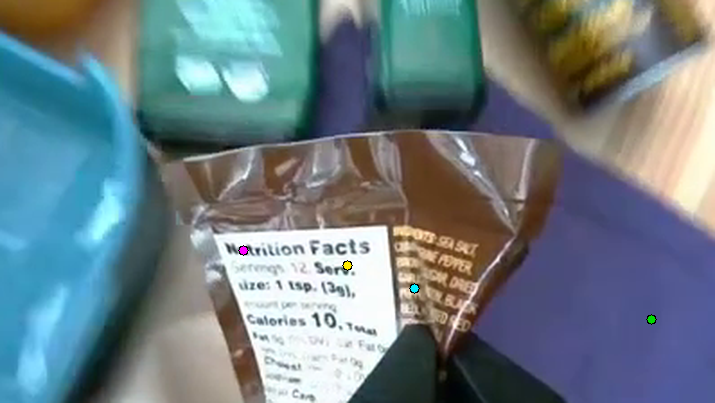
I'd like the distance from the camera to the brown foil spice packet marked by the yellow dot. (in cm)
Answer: From the lens, the brown foil spice packet marked by the yellow dot is about 11.0 centimetres away.
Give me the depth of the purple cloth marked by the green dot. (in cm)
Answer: From the lens, the purple cloth marked by the green dot is about 21.9 centimetres away.
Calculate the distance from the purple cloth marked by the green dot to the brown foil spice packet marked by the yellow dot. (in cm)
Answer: The 3D distance between the purple cloth marked by the green dot and the brown foil spice packet marked by the yellow dot comes to 16.2 centimetres.
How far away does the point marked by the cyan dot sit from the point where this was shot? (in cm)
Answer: The point marked by the cyan dot sits 10.4 centimetres from the camera.
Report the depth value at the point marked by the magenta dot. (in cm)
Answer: The point marked by the magenta dot lies at roughly 11.9 centimetres from the camera.
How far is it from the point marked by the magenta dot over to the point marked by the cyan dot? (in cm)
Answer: The vector from the point marked by the magenta dot to the point marked by the cyan dot has a length of 3.7 centimetres.
